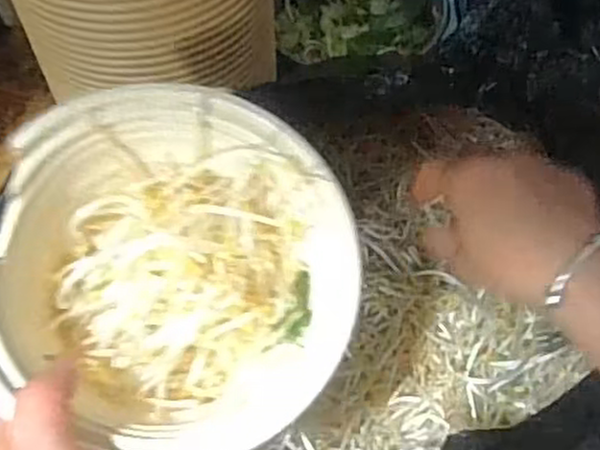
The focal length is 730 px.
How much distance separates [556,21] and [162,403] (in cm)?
46.0

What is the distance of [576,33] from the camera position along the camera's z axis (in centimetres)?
59.8

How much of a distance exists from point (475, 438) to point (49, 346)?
8.56 inches

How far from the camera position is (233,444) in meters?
0.308

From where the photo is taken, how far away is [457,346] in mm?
482

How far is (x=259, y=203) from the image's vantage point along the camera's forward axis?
37.4cm

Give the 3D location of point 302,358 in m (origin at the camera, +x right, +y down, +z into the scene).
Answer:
(0.003, 0.060, 0.333)

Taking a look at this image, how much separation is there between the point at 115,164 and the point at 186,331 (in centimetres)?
9.1

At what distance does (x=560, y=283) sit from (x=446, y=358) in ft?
0.653

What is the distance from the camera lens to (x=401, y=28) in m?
0.651

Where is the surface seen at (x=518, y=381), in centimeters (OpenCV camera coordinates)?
(15.2, 10.8, 49.4)

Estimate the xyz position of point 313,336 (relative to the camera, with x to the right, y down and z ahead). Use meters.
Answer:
(0.007, 0.051, 0.337)

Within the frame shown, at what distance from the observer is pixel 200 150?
36.7cm

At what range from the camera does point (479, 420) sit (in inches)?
18.60

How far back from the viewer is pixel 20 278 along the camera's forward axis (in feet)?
1.094

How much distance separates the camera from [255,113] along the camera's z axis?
0.351 metres
